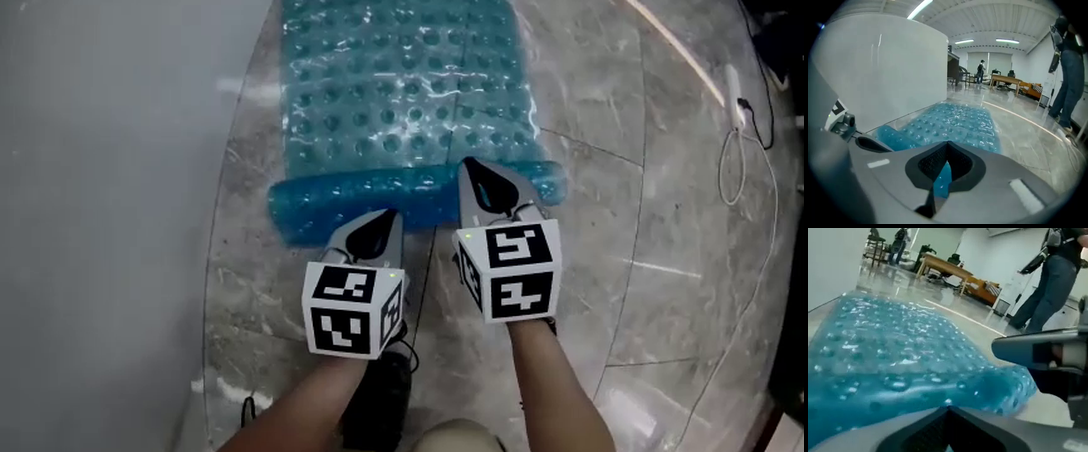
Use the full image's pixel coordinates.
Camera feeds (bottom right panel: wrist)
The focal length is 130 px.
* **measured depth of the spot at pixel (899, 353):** 22.2 centimeters
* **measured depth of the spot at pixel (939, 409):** 10.0 centimeters
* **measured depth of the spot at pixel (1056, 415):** 25.2 centimeters
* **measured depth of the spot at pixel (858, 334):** 21.6 centimeters
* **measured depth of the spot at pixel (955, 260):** 391.4 centimeters
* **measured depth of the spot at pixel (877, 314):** 32.1 centimeters
